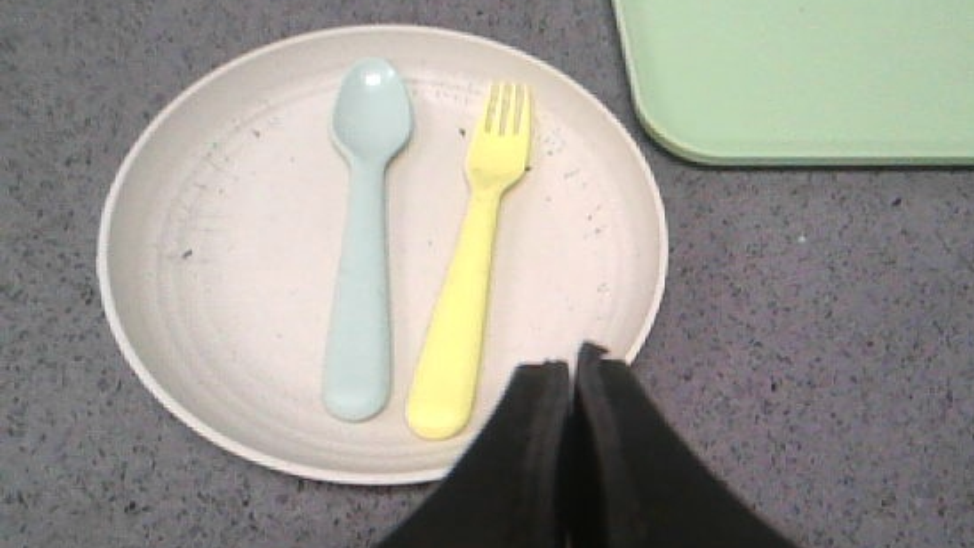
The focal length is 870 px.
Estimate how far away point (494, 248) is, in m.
0.34
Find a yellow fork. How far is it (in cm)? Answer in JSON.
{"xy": [439, 402], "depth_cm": 29.5}
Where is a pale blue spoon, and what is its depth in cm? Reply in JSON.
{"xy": [374, 105], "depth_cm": 36.3}
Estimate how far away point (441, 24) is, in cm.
41.6
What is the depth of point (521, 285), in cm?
33.9
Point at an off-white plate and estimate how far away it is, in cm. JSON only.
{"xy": [223, 216], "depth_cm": 33.5}
